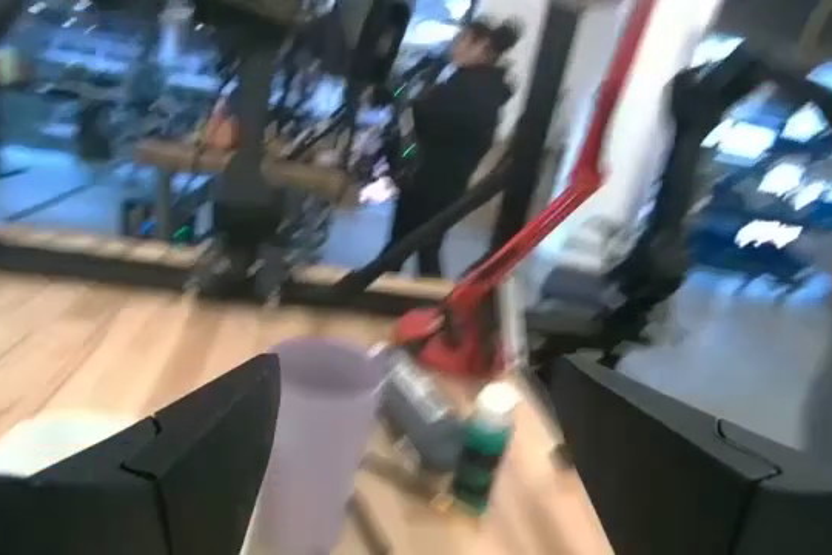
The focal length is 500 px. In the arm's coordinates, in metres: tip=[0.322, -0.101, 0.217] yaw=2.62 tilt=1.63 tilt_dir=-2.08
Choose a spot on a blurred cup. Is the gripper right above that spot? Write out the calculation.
Blurred cup: pixel (315, 440)
Going straight down, the gripper lands: below the picture
Gap right in the picture: about -0.027 m
Gap up in the picture: about 0.145 m
Picture right, in the arm's axes = (cos(yaw), sin(yaw)) = (cos(2.62), sin(2.62)) = (-0.867, 0.498)
Picture up, in the arm's axes = (-sin(yaw), cos(yaw)) = (-0.498, -0.867)
Move = gap right * picture right + gap up * picture up = -0.027 * (-0.867, 0.498) + 0.145 * (-0.498, -0.867) = (-0.049, -0.139) m
Goal = tip + move = (0.322, -0.101) + (-0.049, -0.139) = (0.273, -0.240) m
Length of the move = sqrt((-0.049)^2 + (-0.139)^2) = 0.147 m
Lined up (within 0.02 m)? 0.147 >= 0.02, so no
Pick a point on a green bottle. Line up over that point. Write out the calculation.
Green bottle: pixel (479, 447)
Going straight down, the gripper lands: below the picture
Gap right in the picture: about 0.090 m
Gap up in the picture: about 0.218 m
Picture right, in the arm's axes = (cos(yaw), sin(yaw)) = (cos(2.62), sin(2.62)) = (-0.867, 0.498)
Picture up, in the arm's axes = (-sin(yaw), cos(yaw)) = (-0.498, -0.867)
Move = gap right * picture right + gap up * picture up = 0.090 * (-0.867, 0.498) + 0.218 * (-0.498, -0.867) = (-0.187, -0.144) m
Goal = tip + move = (0.322, -0.101) + (-0.187, -0.144) = (0.135, -0.245) m
Length of the move = sqrt((-0.187)^2 + (-0.144)^2) = 0.236 m
Lined up before moving (within 0.02 m)? 0.236 >= 0.02, so no
